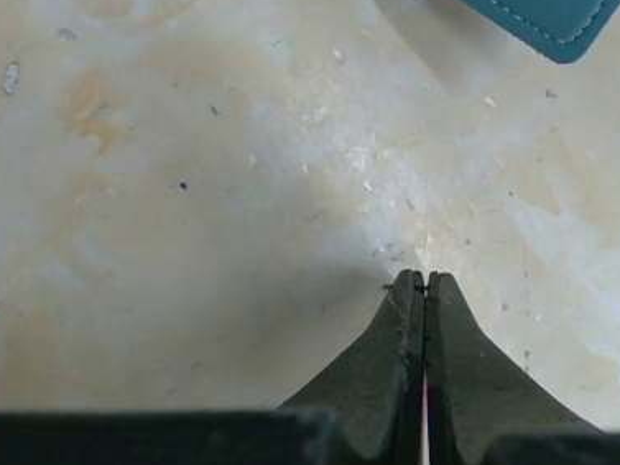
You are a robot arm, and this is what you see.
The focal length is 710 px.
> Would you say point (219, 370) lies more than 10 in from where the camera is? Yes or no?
No
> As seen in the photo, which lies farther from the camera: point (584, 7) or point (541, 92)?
Point (541, 92)
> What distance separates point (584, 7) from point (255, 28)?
2.7 in
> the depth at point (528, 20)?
5.4 in
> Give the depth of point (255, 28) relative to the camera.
6.0 in
